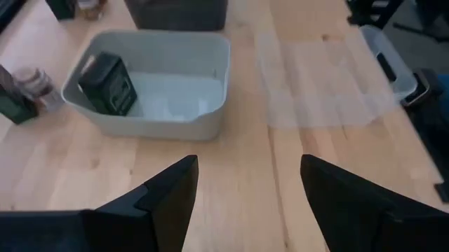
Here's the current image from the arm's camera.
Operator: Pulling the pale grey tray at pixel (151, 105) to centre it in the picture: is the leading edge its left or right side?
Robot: right
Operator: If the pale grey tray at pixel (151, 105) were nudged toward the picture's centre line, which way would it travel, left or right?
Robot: right
